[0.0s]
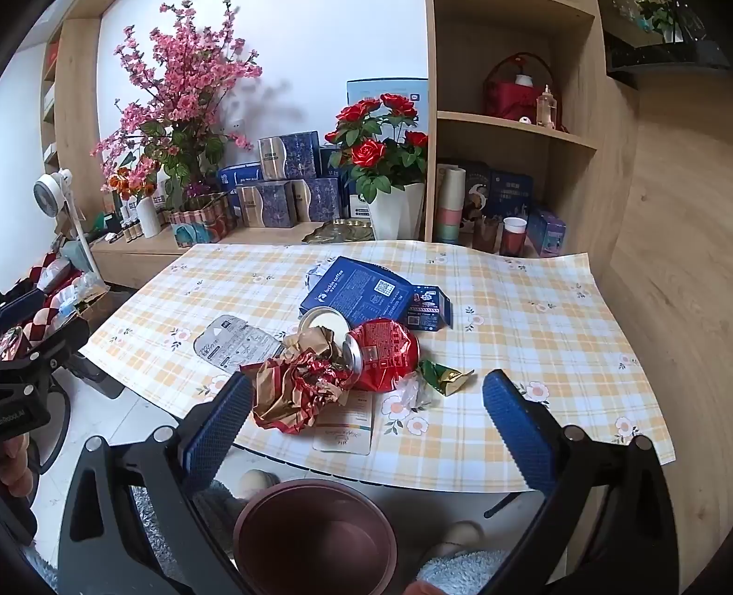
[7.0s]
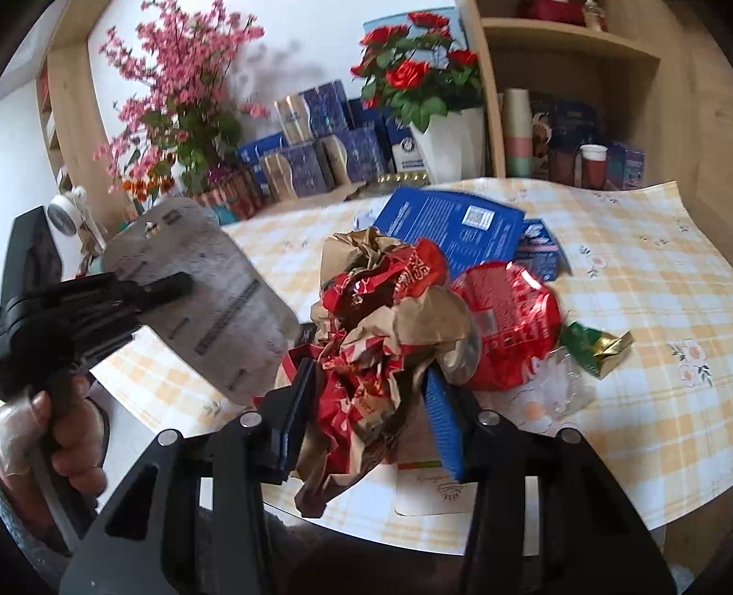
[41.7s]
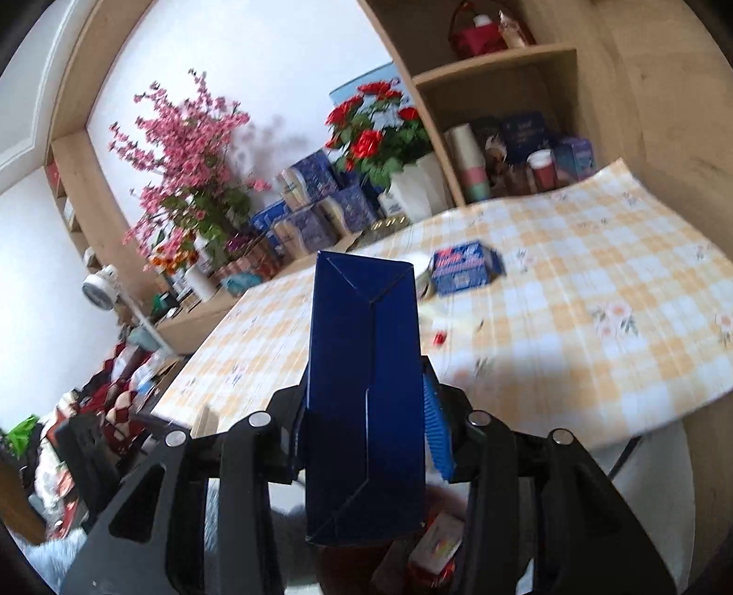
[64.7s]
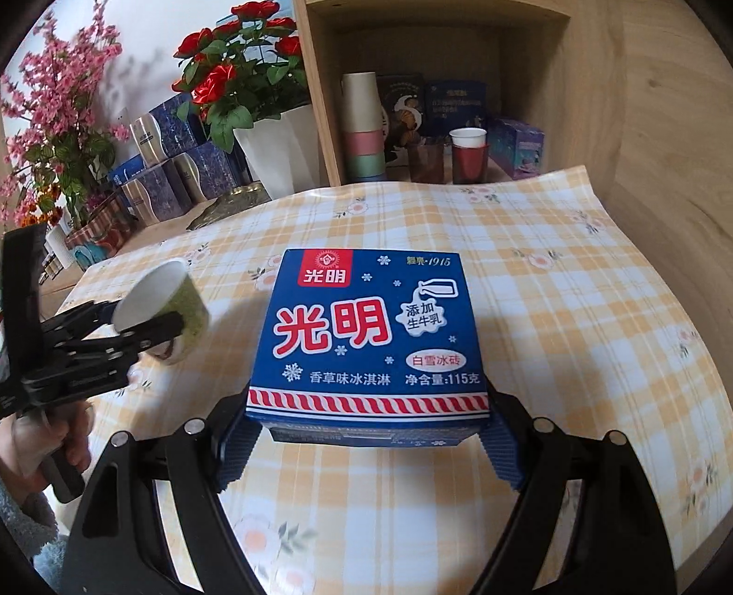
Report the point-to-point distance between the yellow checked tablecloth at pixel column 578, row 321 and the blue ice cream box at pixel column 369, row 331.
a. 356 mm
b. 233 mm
b
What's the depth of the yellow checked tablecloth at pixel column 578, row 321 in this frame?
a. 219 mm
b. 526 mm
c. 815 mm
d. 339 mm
a
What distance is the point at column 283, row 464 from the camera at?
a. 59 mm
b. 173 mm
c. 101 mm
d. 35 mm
b
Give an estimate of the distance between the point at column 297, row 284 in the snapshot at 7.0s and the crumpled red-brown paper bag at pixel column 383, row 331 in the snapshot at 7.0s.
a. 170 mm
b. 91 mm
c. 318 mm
c
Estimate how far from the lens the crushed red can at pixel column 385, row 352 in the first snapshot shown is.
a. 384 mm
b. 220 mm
a
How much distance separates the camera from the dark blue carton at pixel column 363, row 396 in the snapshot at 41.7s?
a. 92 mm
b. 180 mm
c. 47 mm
a
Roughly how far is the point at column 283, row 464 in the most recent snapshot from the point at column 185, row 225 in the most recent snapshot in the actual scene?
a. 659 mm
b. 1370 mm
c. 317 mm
a
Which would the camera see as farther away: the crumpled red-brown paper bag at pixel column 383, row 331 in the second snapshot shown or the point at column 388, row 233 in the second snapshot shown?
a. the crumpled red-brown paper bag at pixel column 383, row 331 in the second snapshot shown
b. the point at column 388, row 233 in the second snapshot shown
b
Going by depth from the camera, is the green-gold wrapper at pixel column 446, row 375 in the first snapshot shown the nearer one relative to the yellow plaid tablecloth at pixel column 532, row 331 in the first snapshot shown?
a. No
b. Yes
b
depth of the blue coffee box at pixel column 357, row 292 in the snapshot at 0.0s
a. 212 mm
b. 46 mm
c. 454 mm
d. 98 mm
c
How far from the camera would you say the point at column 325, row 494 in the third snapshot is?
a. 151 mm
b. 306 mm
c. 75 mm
c
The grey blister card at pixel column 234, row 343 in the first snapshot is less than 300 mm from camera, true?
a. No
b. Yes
a
